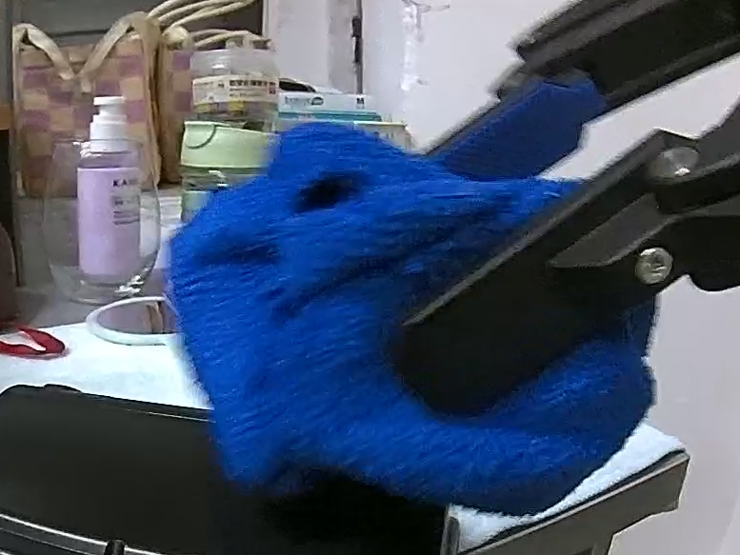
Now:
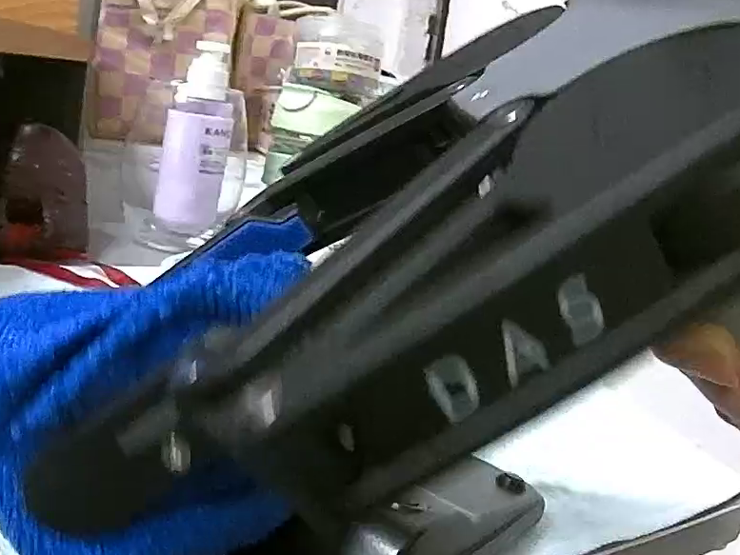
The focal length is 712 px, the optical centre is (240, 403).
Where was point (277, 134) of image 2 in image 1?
[188, 172]
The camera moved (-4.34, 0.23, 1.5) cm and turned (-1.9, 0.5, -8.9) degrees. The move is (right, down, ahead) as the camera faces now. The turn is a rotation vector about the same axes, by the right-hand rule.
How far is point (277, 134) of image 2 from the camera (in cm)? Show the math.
Match in image 1: (188, 172)
Lens distortion: too large to triangulate
Depth by eye ≈ 50.4 cm
